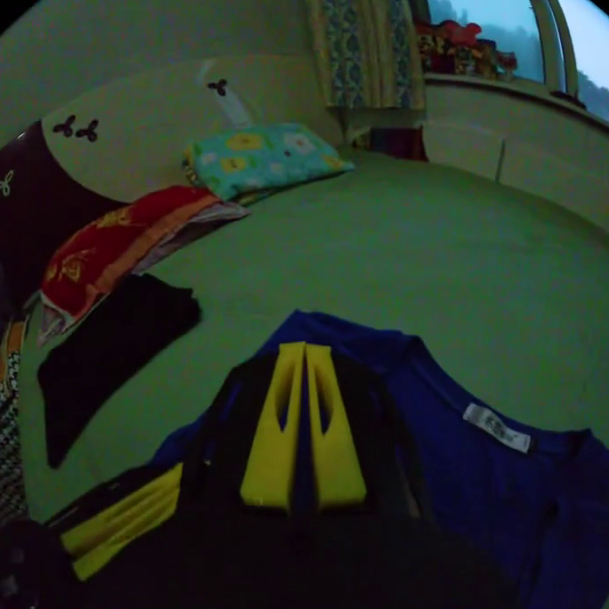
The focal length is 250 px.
From the camera, pixel column 414, row 147 is more distant than pixel column 448, row 328 by 118.9 cm.
From the camera, pixel column 251, row 280 is more distant than pixel column 364, row 436 by 50.4 cm.
With pixel column 319, row 302 set to zero depth, pixel column 399, row 255 sits at 9.4 cm.
The distance between the lens and pixel column 213, row 302 is 53.0 cm.
